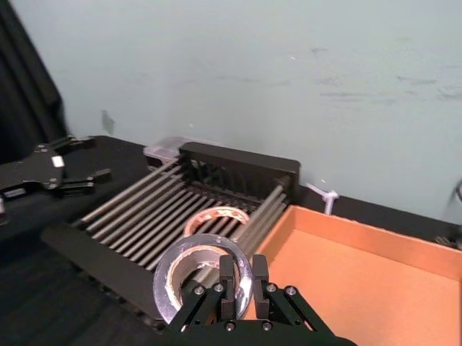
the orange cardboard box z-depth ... 30.6 cm
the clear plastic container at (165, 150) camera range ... 58.1 cm
